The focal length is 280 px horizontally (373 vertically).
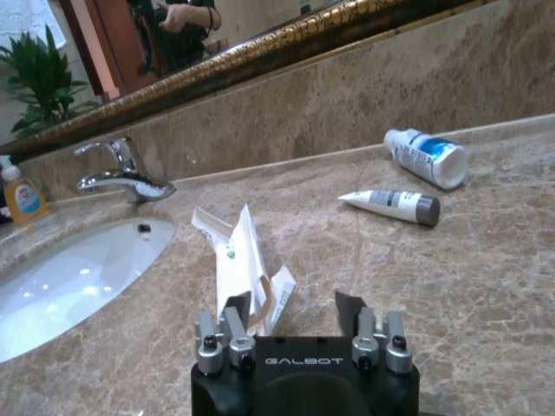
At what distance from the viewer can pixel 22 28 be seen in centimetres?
123.5

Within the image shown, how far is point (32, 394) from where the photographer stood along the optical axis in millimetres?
257

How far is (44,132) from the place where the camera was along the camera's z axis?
0.856 m

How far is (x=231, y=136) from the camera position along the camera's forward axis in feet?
1.947

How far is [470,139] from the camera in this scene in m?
0.391

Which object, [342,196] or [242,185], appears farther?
[242,185]

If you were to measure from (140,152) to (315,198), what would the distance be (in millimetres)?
527

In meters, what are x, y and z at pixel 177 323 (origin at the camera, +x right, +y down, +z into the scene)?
(-0.099, 0.079, 0.273)

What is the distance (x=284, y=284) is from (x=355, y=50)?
1.118ft

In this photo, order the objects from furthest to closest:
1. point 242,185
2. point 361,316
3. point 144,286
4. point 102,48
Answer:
1. point 102,48
2. point 242,185
3. point 144,286
4. point 361,316

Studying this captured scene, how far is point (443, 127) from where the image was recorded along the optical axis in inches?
16.89

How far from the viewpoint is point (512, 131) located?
0.374m

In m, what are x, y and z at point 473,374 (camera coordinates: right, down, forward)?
(0.110, 0.068, 0.161)

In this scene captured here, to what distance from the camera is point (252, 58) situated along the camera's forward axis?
1.675ft

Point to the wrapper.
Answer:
[241, 255]

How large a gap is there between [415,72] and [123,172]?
1.888ft

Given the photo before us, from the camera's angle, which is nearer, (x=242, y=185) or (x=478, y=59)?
(x=478, y=59)

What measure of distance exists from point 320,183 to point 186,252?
20.8 cm
